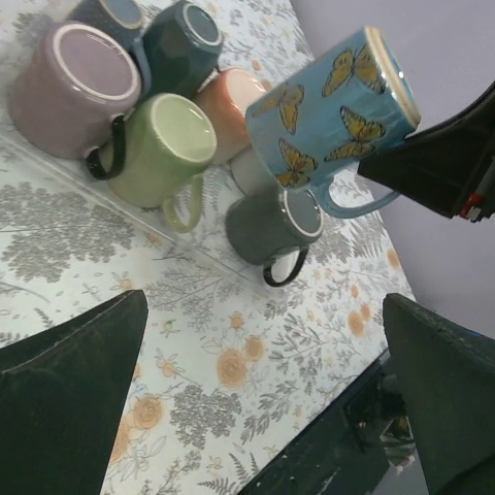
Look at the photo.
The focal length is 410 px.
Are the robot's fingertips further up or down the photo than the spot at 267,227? Down.
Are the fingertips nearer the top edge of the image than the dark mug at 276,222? No.
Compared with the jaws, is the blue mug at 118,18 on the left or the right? Left.
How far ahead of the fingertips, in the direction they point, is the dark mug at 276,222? 23.2 cm.
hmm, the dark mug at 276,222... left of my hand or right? Right.
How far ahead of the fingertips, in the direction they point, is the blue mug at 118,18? 31.1 cm.
